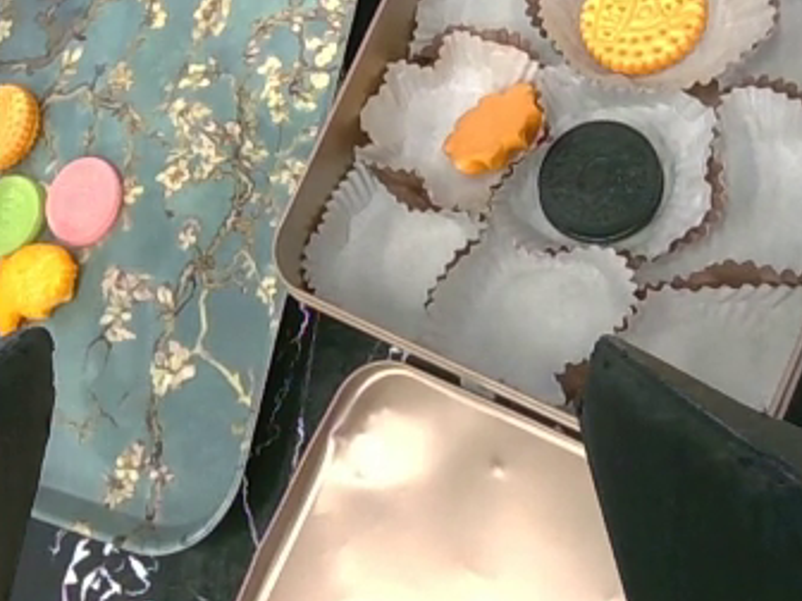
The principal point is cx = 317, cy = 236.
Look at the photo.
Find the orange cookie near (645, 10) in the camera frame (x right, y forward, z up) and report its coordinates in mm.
(127, 359, 87)
